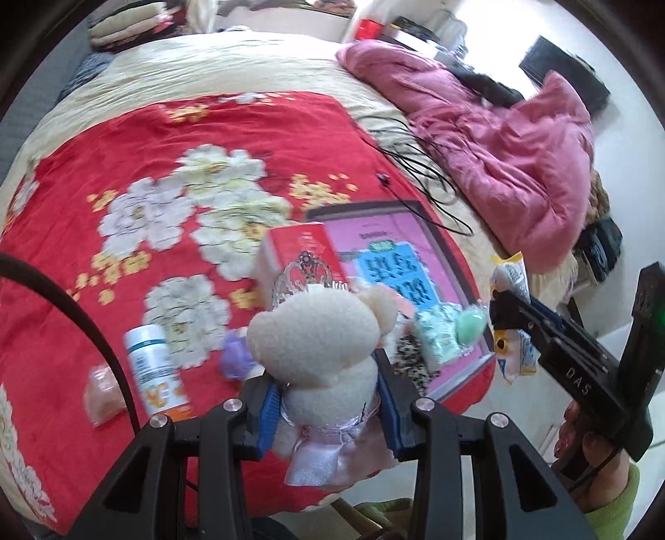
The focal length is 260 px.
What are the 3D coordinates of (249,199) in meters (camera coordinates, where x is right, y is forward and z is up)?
(-0.123, 0.356, 0.138)

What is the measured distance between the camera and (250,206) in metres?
0.35

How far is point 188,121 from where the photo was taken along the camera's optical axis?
0.38 meters

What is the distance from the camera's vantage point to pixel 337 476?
0.290ft

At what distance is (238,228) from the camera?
0.33 m

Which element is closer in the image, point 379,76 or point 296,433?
point 296,433

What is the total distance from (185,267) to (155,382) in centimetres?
14.7

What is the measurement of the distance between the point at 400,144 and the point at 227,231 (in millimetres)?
508

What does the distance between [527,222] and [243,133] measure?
24.79 inches

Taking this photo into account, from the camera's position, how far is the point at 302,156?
0.43m

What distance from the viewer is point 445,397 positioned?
29.0 cm

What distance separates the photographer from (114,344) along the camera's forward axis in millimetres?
215

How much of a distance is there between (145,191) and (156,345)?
0.873ft

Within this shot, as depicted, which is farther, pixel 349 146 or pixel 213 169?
pixel 349 146

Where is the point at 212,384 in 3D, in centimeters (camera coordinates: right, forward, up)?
(-12.8, 24.3, -10.1)

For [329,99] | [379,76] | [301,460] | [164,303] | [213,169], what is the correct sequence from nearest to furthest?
1. [301,460]
2. [164,303]
3. [213,169]
4. [329,99]
5. [379,76]

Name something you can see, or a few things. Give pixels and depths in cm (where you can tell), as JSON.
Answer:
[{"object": "silver tiara", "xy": [305, 273], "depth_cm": 11.9}, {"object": "pink tray", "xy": [398, 232], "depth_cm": 41.1}, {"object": "red floral blanket", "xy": [124, 175], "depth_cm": 30.3}, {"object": "red box", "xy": [299, 249]}, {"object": "small pink packet", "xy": [102, 393]}, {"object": "white bottle", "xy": [153, 369], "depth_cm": 19.5}]

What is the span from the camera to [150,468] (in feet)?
0.15
